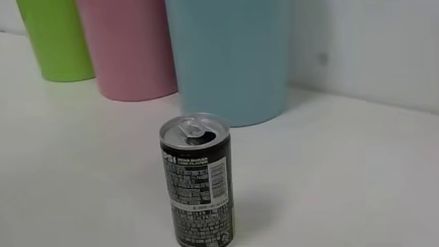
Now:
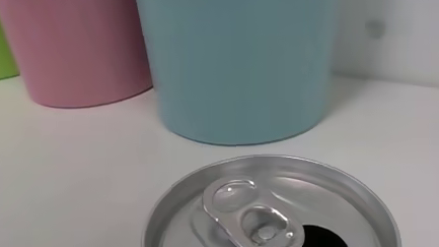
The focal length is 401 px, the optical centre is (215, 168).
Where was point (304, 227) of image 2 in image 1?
[209, 131]
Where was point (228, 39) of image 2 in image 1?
[218, 65]
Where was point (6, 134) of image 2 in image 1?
[88, 114]
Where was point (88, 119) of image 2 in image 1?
[137, 108]
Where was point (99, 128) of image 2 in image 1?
[144, 113]
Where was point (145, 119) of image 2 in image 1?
[172, 109]
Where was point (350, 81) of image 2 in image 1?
[307, 92]
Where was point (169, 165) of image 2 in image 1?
hidden
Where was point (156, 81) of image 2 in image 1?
[179, 86]
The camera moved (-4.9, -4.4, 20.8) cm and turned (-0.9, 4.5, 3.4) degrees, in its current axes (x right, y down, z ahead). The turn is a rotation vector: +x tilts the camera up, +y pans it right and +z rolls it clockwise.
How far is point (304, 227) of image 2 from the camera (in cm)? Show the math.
Match in image 1: (209, 131)
Lens distortion: small
With the camera's turn undone = (209, 131) rotated by (0.9, -4.5, -3.4) degrees = (175, 126)
Disparity in x = 175 - 304 = -129 px
Pixels from centre = 175 - 215 = -40 px
Depth = (focal length * move right - pixels from centre * move ahead) / disparity = (401 * (-4.9) - (-40) * 20.8) / (-129) = (-1964.9 - (-832)) / (-129) = -1132.9 / (-129) = 8.8 cm
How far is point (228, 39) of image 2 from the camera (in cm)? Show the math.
Match in image 1: (218, 65)
Lens distortion: small
With the camera's turn undone = (218, 65) rotated by (0.9, -4.5, -3.4) degrees = (180, 59)
Disparity in x = 180 - 228 = -48 px
Pixels from centre = 180 - 215 = -35 px
Depth = (focal length * move right - pixels from centre * move ahead) / disparity = (401 * (-4.9) - (-35) * 20.8) / (-48) = (-1964.9 - (-728)) / (-48) = -1236.9 / (-48) = 25.8 cm
